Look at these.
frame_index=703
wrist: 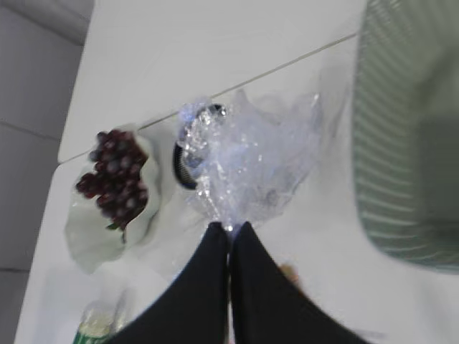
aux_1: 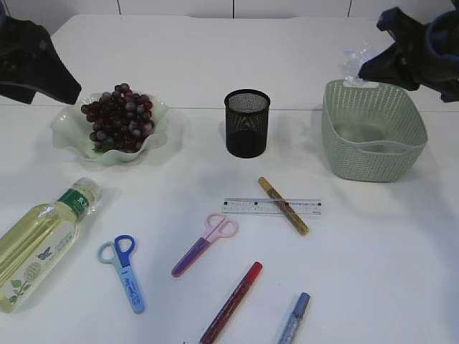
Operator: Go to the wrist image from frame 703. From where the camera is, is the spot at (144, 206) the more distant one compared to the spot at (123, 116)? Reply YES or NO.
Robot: NO
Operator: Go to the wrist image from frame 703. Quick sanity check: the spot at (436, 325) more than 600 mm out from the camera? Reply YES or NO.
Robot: NO
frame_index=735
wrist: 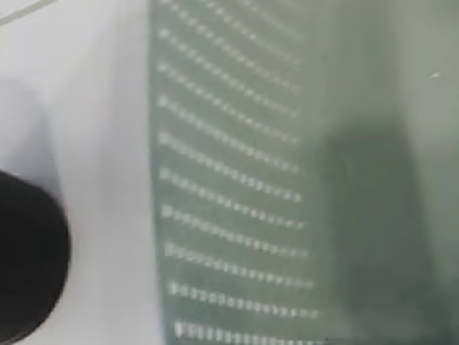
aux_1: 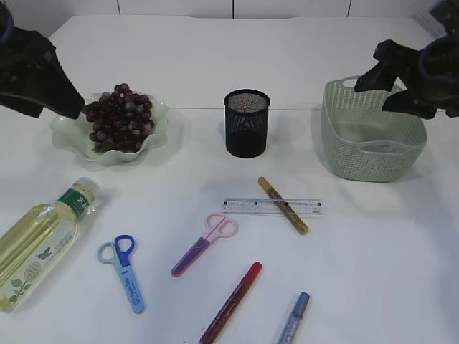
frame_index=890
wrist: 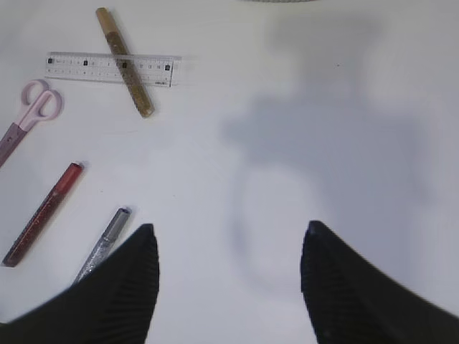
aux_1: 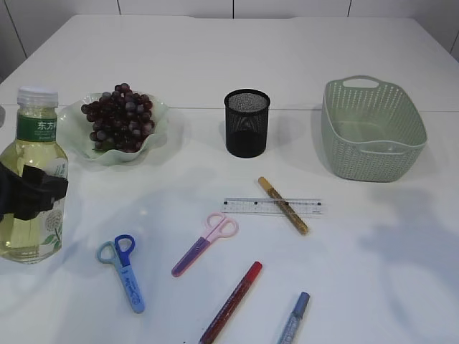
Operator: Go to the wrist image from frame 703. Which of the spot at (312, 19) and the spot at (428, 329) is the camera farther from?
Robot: The spot at (312, 19)
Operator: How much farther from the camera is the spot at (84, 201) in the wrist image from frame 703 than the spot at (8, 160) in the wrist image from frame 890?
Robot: 204 mm
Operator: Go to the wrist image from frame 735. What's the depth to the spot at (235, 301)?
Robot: 233 mm
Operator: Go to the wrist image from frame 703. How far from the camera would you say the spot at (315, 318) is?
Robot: 67 mm
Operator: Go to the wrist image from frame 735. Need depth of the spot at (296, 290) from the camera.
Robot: 269 mm
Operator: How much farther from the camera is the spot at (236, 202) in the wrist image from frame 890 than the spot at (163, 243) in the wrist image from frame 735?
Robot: 120 mm
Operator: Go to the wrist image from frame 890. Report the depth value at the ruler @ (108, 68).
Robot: 373 mm
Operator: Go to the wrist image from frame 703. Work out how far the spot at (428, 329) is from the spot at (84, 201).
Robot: 524 mm
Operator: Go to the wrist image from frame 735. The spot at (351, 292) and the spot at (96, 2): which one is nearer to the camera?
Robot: The spot at (351, 292)
